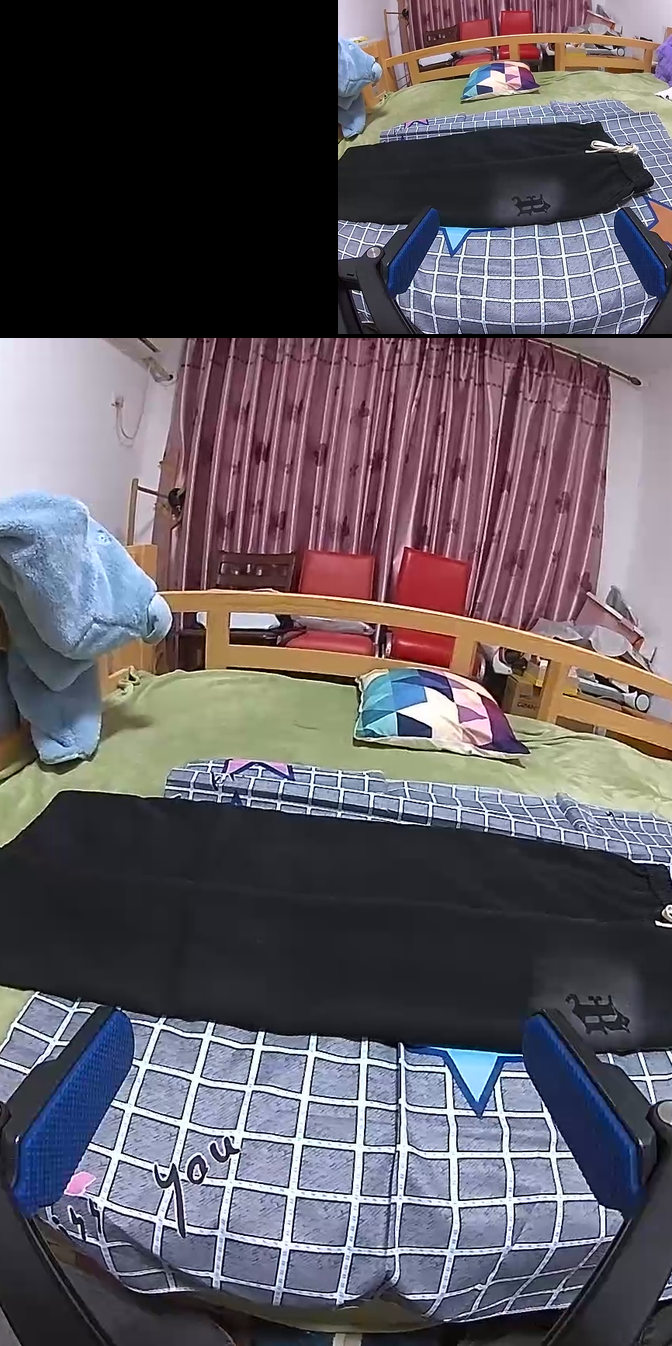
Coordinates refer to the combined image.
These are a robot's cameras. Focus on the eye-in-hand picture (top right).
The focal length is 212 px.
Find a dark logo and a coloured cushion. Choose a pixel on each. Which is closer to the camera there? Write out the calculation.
Dark logo: pixel (531, 204), depth: about 40.6 cm
Coloured cushion: pixel (502, 79), depth: about 95.4 cm
Comparison: 40.6 < 95.4
Closer: dark logo
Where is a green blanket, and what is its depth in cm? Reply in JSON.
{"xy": [591, 87], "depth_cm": 103.2}
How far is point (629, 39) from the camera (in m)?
1.134
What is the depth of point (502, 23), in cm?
202.9
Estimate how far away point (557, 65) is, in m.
1.231
